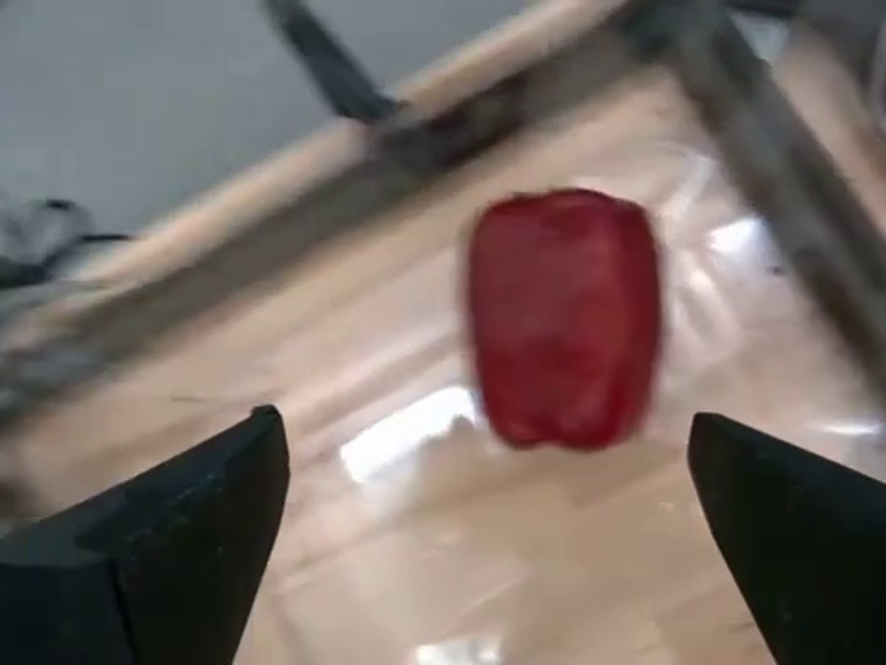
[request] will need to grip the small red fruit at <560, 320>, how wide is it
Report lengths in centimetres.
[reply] 6.7 centimetres
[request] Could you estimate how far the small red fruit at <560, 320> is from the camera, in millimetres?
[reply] 184 millimetres
